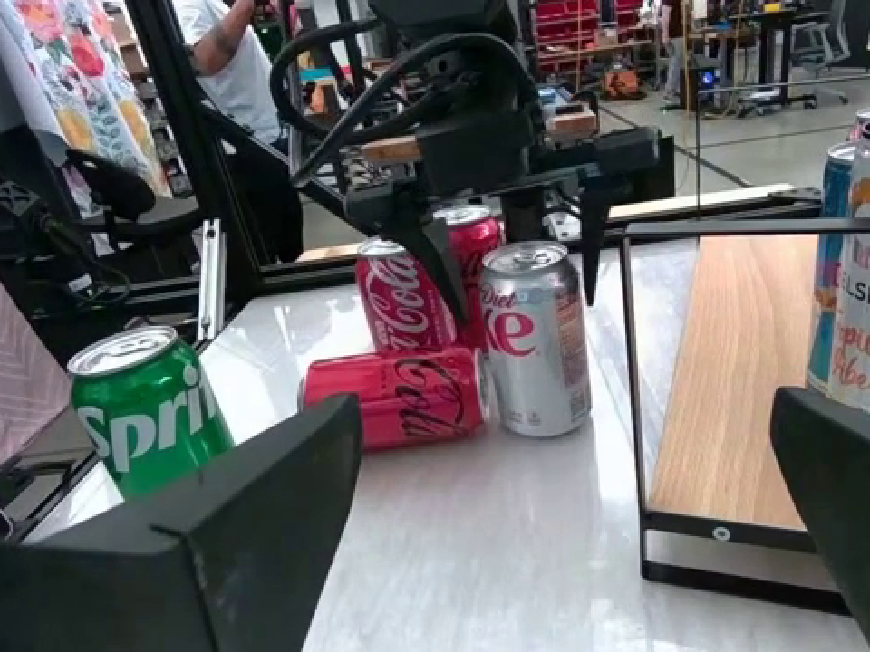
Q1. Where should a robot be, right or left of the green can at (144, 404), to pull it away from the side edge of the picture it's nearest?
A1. Right.

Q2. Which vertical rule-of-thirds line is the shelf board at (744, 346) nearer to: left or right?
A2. Right.

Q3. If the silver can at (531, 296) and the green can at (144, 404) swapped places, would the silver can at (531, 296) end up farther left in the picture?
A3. Yes.

